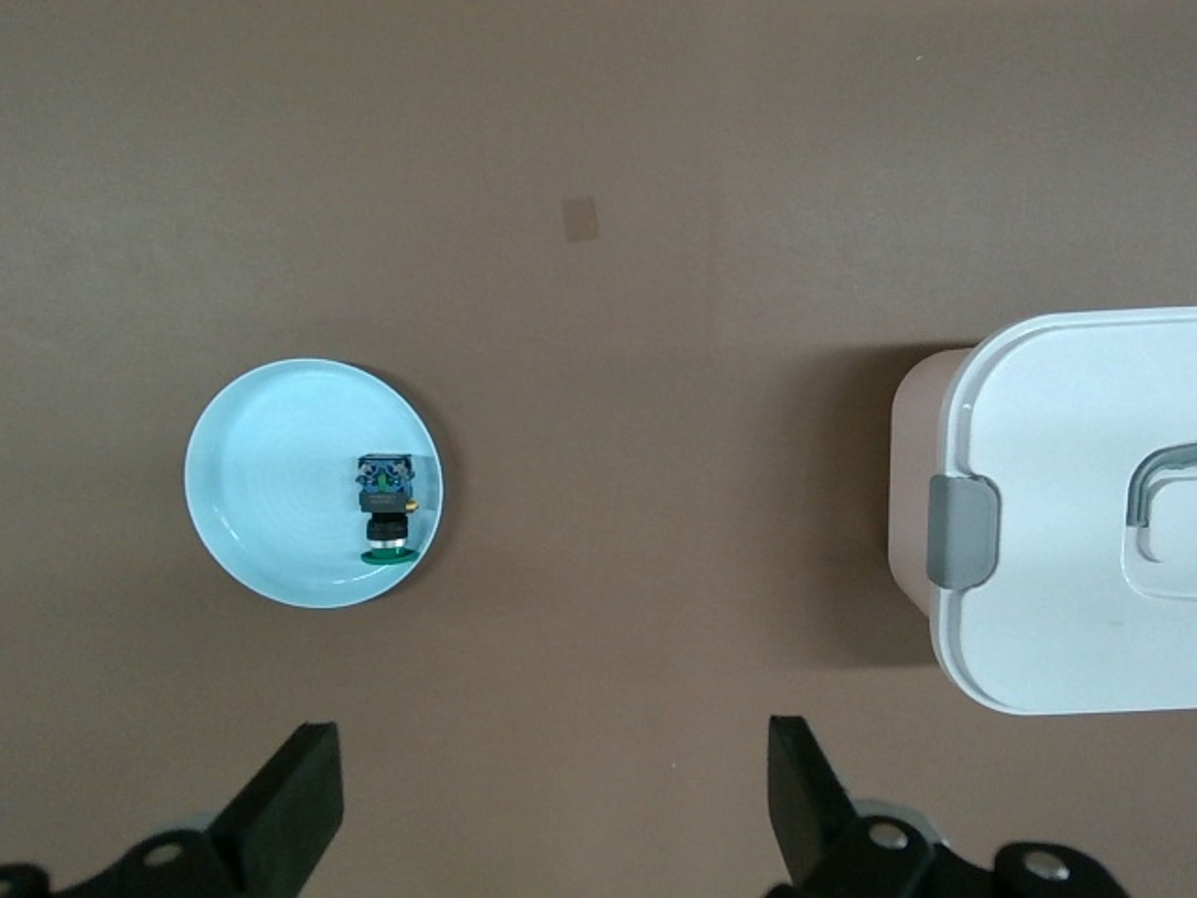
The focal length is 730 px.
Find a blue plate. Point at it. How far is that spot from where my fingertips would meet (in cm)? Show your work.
Where the fingertips would meet: pixel (558, 731), depth ≈ 16.4 cm
Blue plate: pixel (275, 444), depth ≈ 53.0 cm
Forward = object depth - fingertip depth = 53.0 - 16.4 = 36.6 cm
Right of the fingertips ≈ -23.1 cm
Down from the fingertips ≈ -7.2 cm
Total distance = sqrt(forward^2 + right^2 + down^2) = sqrt(36.6^2 + (-23.1)^2 + (-7.2)^2) = 43.9 cm
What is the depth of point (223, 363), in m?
0.522
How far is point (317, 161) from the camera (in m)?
0.502
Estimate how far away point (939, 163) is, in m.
0.517
